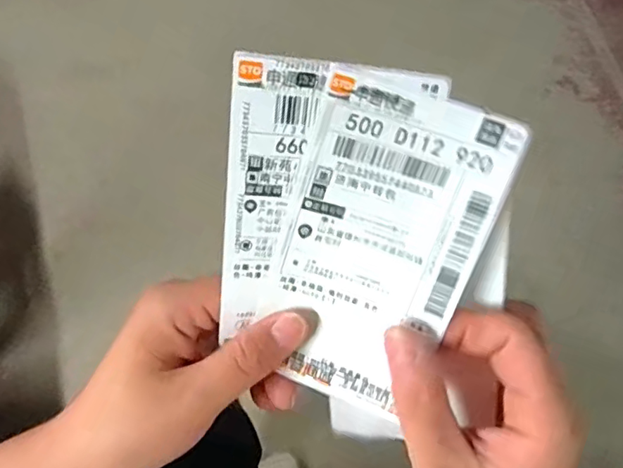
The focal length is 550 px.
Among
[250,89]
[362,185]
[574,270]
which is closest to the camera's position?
[250,89]

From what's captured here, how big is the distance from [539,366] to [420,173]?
8.6 cm

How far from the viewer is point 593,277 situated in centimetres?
145.8

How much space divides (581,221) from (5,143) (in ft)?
5.056

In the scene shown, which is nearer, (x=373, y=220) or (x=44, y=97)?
(x=373, y=220)

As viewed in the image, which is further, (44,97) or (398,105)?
(44,97)

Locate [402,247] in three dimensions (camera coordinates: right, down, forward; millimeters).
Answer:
(36, 5, 219)

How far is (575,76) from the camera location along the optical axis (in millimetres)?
1480

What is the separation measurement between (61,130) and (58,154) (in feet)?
0.212

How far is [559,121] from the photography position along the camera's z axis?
150.0 cm

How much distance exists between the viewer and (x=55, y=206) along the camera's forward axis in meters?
1.507

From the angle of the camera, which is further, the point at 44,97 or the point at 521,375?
the point at 44,97

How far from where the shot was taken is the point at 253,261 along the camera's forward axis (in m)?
0.224

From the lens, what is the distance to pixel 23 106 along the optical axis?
1482mm

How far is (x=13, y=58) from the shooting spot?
1496 mm

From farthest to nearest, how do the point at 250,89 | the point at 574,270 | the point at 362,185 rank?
1. the point at 574,270
2. the point at 362,185
3. the point at 250,89

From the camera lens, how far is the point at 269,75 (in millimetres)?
191

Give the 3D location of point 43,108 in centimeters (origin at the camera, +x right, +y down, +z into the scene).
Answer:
(-71.7, -33.8, 150.8)

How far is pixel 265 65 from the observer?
18.9cm

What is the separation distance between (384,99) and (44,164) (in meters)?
1.491

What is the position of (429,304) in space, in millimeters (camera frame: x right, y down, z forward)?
(47, 28, 221)

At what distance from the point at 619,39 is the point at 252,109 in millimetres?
1691

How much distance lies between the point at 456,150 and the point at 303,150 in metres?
0.057
